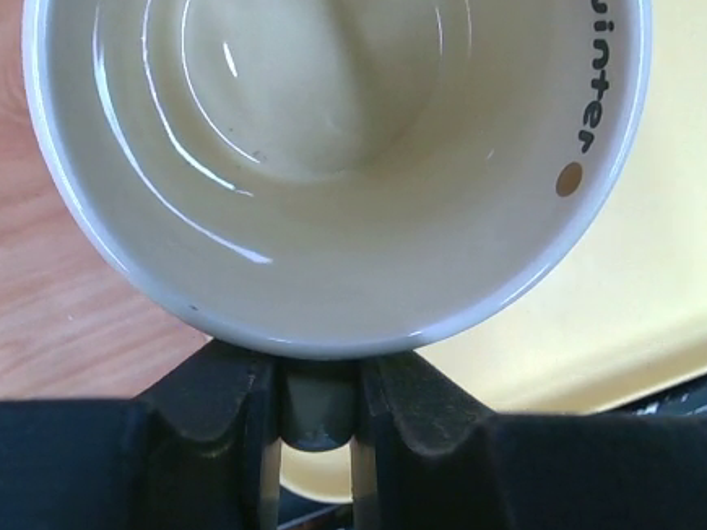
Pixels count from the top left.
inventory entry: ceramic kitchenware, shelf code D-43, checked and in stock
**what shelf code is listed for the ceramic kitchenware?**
shelf code D-43

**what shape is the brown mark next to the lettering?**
a small round dot

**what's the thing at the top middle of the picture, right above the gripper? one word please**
cup

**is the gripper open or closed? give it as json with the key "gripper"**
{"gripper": "closed"}

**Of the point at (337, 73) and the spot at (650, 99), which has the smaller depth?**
point at (337, 73)

